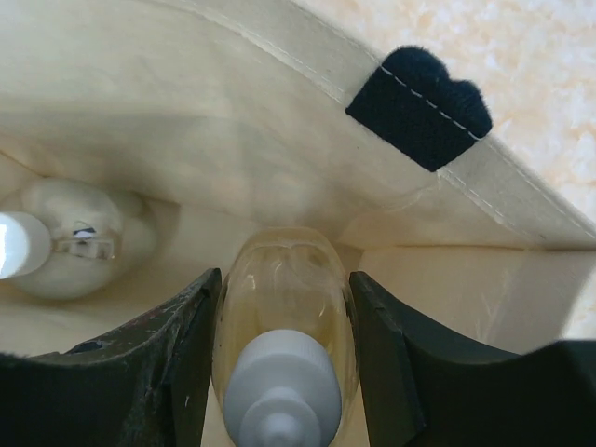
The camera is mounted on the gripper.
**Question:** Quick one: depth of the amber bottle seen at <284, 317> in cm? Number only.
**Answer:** 12.0

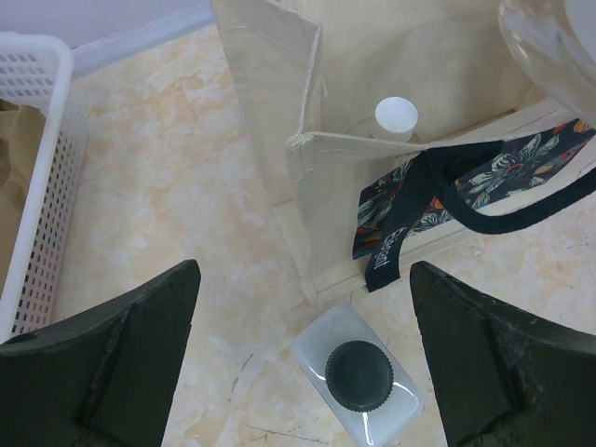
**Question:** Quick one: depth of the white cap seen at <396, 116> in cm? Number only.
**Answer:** 25.0

